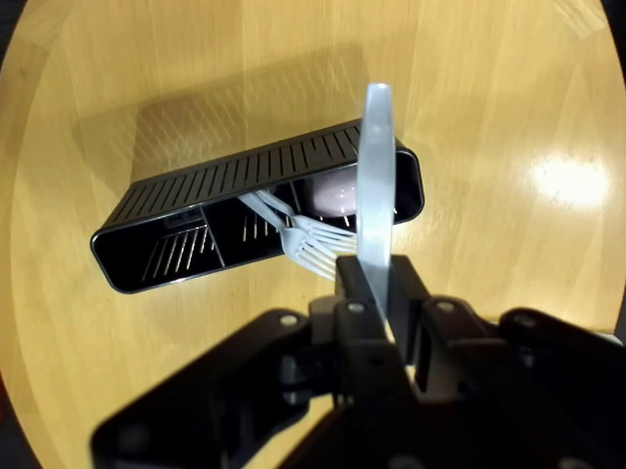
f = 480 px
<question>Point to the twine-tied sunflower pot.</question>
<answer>No twine-tied sunflower pot visible.</answer>
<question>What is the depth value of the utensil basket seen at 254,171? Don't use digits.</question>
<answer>Thirty-nine centimetres.</answer>
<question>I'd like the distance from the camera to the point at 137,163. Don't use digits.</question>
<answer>Forty-five centimetres.</answer>
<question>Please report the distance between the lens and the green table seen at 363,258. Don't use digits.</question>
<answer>No green table visible.</answer>
